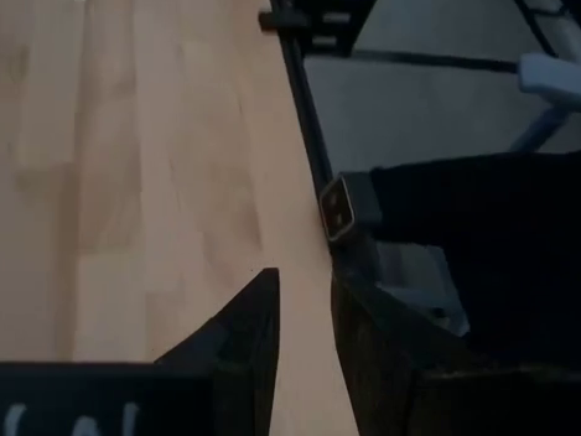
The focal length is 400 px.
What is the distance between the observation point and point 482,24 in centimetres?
187.8

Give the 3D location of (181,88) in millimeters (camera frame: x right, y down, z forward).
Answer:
(-104, -123, 377)

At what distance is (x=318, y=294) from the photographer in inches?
12.67

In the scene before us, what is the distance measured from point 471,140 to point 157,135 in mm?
1475

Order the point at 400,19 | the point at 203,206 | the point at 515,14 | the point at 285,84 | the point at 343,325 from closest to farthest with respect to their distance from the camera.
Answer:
the point at 343,325 < the point at 203,206 < the point at 285,84 < the point at 400,19 < the point at 515,14

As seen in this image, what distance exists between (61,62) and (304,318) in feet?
1.022

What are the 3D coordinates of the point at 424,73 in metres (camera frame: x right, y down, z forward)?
(0.550, -0.594, 1.673)

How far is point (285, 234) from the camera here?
0.338 meters

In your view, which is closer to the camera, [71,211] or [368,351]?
[368,351]

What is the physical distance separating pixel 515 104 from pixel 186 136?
178.7 cm

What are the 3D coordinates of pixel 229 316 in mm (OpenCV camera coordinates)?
(-12, 19, 76)

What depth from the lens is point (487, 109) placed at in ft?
5.489

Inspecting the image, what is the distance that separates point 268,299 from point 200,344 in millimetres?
23

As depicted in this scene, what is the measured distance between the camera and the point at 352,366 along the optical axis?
0.088 metres

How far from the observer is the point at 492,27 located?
74.31 inches

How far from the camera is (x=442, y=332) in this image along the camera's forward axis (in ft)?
0.231

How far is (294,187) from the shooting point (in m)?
0.360

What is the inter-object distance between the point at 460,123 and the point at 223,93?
1.425 m

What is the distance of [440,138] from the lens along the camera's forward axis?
4.995 feet

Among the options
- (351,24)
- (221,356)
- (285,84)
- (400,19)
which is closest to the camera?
(221,356)

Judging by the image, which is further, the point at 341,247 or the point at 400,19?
the point at 400,19

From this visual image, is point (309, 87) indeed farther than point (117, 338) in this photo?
Yes

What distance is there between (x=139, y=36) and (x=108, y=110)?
0.324ft
